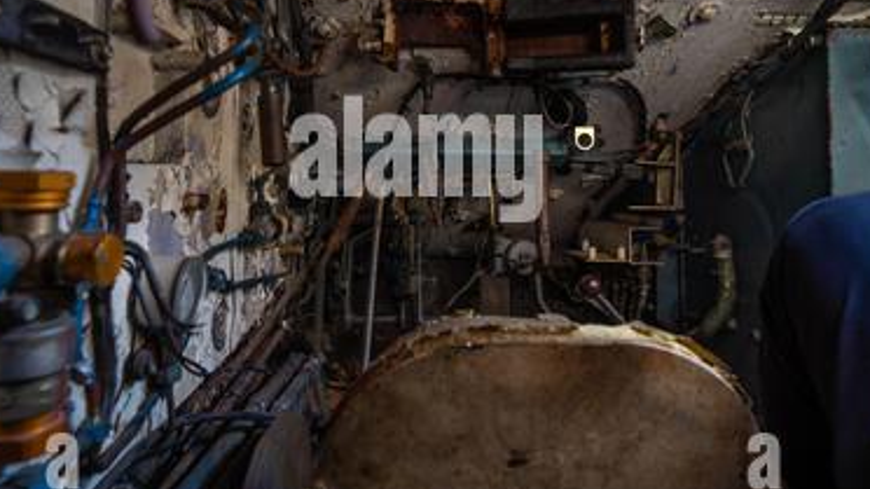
What's the distance to the yellow valve at x=92, y=258 from the camera position?
(A) 0.417 m
(B) 0.221 m
Answer: (A) 0.417 m
how far apart the yellow valve at x=92, y=258 and the metal bracket at x=22, y=24
(A) 0.190 m
(B) 0.409 m
Answer: (A) 0.190 m
Find out if the point at x=648, y=349 is farther than 0.3 m from the camera
(A) Yes
(B) No
Answer: (A) Yes
Quick one: depth of the metal bracket at x=22, y=24?
(A) 0.704 m
(B) 0.424 m
(C) 1.947 m
(D) 1.171 m
Answer: (B) 0.424 m
What is the distance between the camera and the point at x=15, y=408?
(A) 2.466 m
(B) 1.341 m
(C) 0.396 m
(D) 0.729 m
Answer: (C) 0.396 m
Camera-to-point at x=581, y=408 range?
(A) 0.885 m
(B) 0.220 m
(C) 0.110 m
(D) 0.441 m
Answer: (D) 0.441 m
Let me know the depth of the point at x=101, y=171.
(A) 0.233 m
(B) 0.050 m
(C) 0.108 m
(D) 0.503 m
Answer: (D) 0.503 m
